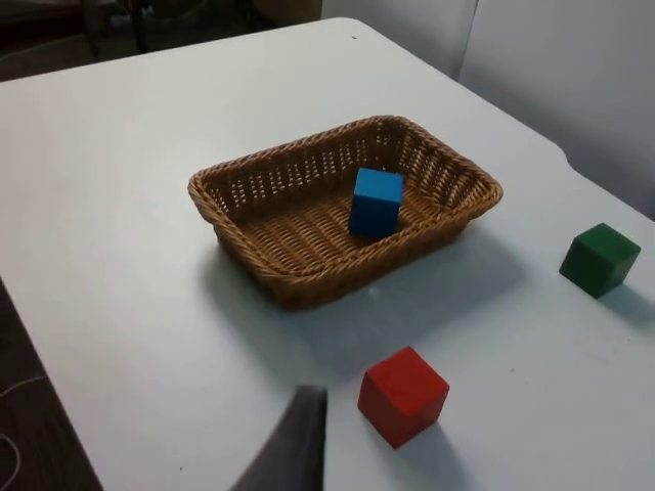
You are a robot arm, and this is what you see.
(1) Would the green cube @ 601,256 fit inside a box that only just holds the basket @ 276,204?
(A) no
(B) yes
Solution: B
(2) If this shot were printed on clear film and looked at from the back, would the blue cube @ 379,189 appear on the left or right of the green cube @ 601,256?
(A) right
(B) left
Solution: A
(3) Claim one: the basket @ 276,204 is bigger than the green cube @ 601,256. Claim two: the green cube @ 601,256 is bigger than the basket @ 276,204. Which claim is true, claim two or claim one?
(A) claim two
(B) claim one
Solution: B
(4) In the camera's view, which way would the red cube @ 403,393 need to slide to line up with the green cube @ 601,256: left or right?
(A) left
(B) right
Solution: B
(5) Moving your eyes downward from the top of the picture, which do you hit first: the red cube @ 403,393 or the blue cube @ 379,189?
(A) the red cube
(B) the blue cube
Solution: B
